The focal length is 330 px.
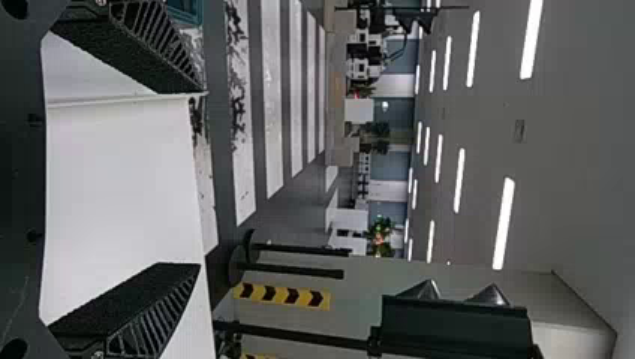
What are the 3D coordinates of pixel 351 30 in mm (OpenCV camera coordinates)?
(660, -2911, 6378)

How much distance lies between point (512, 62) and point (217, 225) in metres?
4.004

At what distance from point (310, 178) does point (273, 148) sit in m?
1.985

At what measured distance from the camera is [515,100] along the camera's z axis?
12.659 feet

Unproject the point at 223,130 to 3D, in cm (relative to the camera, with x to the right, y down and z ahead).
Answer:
(-68.0, -34.3, 235.6)

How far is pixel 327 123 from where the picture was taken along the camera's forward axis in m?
6.791

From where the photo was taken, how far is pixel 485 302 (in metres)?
1.737

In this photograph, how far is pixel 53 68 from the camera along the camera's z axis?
14.31 inches

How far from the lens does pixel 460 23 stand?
267.68 inches

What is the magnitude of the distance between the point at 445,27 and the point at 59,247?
967.3cm

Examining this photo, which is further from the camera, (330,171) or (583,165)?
(330,171)

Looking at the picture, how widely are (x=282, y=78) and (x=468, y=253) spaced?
421.0 centimetres

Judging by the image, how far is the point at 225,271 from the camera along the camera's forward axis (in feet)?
8.160

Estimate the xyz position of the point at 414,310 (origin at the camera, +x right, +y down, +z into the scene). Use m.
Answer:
(0.501, 0.690, 1.682)

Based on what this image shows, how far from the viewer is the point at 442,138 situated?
8238mm

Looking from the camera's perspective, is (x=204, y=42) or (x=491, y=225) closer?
(x=204, y=42)

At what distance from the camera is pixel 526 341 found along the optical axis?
1.552 metres

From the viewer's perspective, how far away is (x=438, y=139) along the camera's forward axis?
8839 millimetres

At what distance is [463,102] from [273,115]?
4472 mm

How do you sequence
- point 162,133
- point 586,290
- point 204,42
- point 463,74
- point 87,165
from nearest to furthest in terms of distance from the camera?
point 87,165 < point 162,133 < point 204,42 < point 586,290 < point 463,74

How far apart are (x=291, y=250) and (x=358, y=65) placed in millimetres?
7114

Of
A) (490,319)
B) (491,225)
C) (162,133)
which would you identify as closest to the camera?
(162,133)
